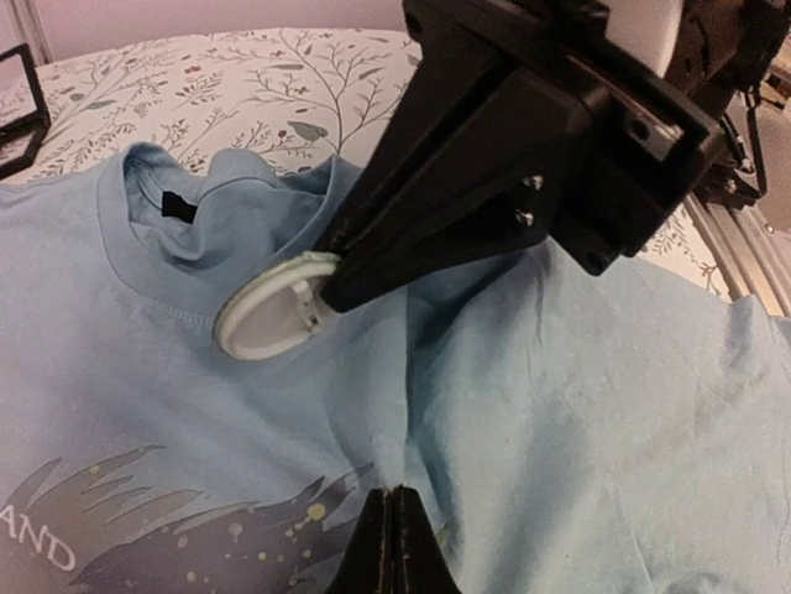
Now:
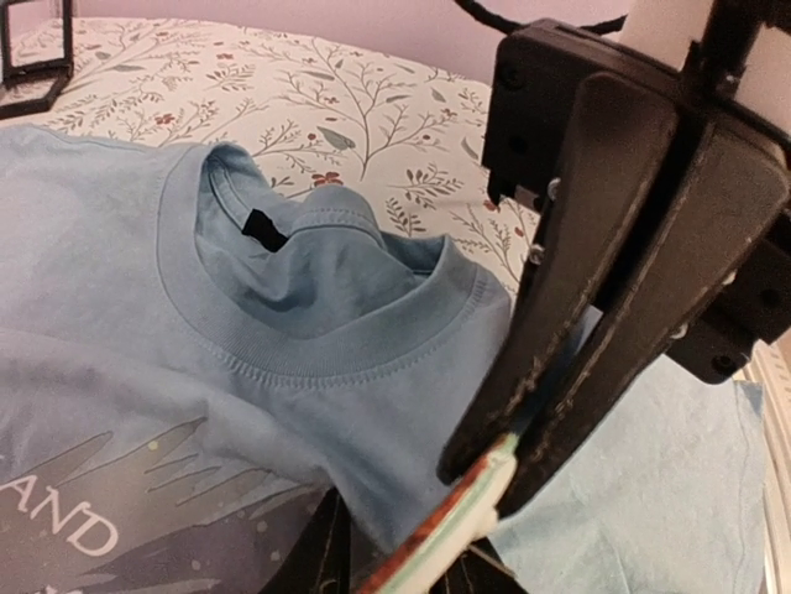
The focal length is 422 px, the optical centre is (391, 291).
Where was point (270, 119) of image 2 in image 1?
[239, 125]
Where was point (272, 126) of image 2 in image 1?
[242, 132]
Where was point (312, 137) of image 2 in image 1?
[282, 135]
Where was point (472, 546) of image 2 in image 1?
on the gripper
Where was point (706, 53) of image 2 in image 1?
moved
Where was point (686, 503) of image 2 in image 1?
[719, 469]
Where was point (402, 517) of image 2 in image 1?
hidden
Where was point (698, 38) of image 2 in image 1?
out of view
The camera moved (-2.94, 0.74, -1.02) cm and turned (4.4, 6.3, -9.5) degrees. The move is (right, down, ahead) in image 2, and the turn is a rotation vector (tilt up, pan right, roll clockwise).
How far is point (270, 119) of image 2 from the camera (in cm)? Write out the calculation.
Same point in image 1: (239, 125)
Lens distortion: too large to triangulate
Depth ≈ 26.4 cm
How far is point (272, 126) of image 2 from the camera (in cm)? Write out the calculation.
Same point in image 1: (242, 132)
Lens distortion: too large to triangulate
Depth ≈ 25.9 cm
